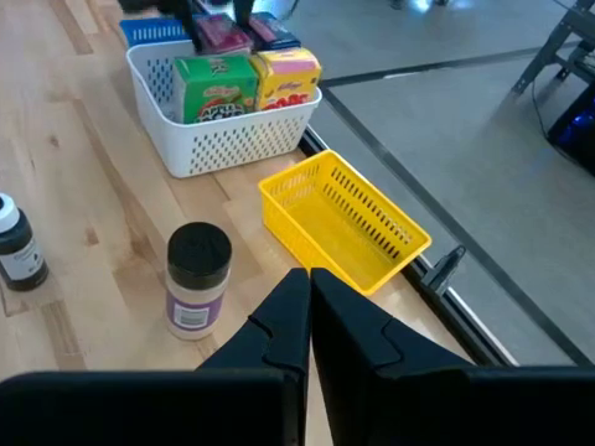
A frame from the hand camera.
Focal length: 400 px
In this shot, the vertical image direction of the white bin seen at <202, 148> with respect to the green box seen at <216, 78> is down.
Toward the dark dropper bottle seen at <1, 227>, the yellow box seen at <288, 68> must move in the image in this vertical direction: down.
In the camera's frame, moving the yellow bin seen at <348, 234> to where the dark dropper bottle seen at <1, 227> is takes 0.274 metres left, 0.010 metres up and 0.173 metres back.
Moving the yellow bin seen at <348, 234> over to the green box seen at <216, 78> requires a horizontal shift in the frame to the left.
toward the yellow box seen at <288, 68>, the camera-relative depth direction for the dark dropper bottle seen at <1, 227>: farther
